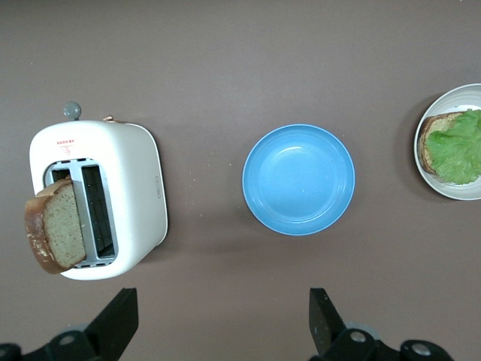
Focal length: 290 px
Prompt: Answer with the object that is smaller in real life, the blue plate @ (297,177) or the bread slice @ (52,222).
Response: the bread slice

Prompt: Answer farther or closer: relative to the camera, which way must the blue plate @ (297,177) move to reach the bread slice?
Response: closer

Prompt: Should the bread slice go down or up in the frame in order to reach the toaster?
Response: up

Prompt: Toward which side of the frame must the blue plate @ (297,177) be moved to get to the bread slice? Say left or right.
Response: left

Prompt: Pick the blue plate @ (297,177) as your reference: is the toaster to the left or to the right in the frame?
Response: left

